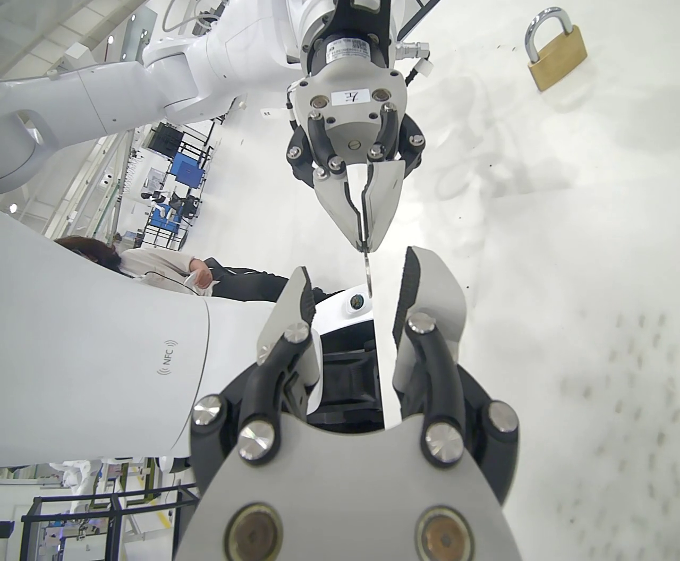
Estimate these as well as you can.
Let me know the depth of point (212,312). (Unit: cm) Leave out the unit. 34.9
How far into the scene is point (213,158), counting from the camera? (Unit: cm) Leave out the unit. 518.5
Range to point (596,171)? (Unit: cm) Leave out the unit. 17.7
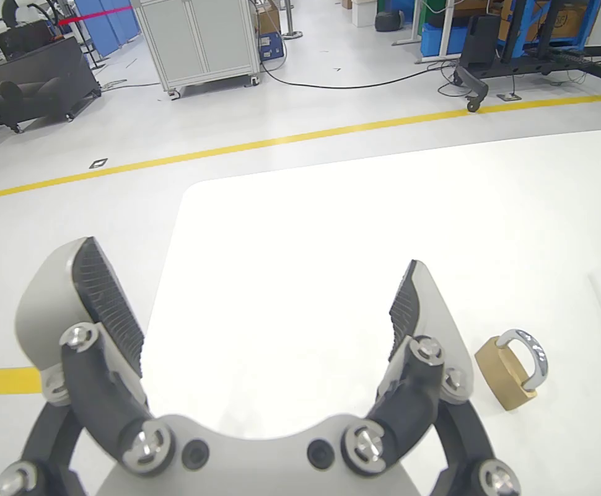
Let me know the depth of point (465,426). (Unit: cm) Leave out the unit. 8.0
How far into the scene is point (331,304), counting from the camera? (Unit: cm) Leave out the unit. 29.8
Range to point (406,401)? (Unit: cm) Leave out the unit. 7.3
